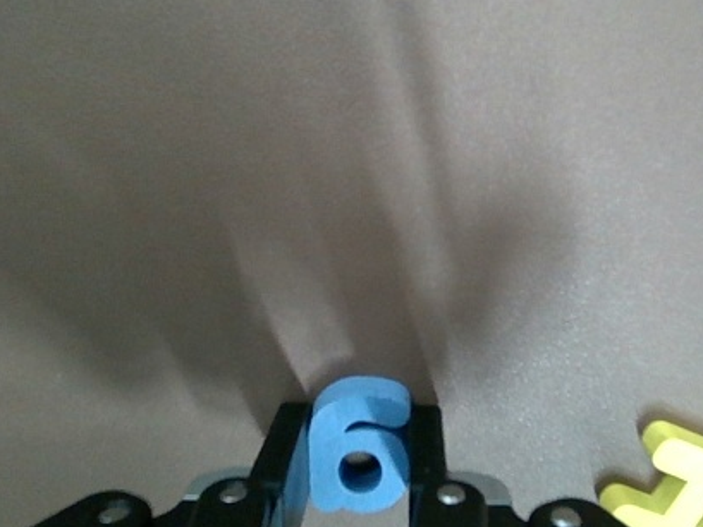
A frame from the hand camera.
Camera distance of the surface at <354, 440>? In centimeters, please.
It's 15.4cm away.

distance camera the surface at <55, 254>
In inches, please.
Looks like 5.9in.

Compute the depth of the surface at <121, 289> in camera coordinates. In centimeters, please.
Depth: 15.3cm.

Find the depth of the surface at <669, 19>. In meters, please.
Depth: 0.123m.

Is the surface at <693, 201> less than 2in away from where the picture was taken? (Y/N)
N

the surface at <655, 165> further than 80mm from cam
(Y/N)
Y

